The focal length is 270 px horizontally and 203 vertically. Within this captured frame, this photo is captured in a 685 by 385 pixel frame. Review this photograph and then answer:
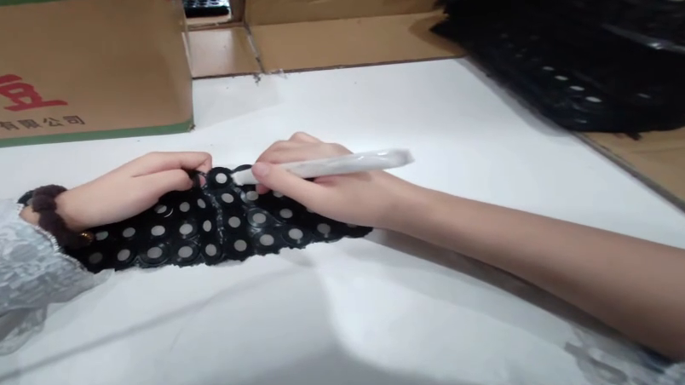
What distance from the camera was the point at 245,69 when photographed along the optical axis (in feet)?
1.061

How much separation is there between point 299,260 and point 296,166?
0.300 ft

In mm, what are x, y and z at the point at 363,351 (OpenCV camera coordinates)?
(8, 122, 180)

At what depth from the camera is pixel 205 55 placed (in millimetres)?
321

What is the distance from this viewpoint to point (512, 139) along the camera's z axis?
1.090ft

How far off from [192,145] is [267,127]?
0.086 metres

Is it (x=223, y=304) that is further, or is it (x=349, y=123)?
(x=349, y=123)

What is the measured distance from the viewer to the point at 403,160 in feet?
0.495

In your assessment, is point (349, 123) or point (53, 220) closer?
point (53, 220)

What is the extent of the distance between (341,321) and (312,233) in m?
0.073

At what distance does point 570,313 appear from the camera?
23.1 centimetres

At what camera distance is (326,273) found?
0.200m

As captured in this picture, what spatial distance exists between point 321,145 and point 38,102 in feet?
0.772

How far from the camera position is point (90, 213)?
128 mm

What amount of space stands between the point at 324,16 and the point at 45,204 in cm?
51.2

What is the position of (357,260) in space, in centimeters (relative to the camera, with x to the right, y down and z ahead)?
(0.7, 6.4, 21.2)

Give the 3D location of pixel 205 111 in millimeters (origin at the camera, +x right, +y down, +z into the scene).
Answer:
(-150, -123, 269)

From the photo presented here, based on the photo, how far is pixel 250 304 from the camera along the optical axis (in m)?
0.173

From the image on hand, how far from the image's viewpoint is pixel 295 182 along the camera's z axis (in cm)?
16.9

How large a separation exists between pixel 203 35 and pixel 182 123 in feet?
0.890
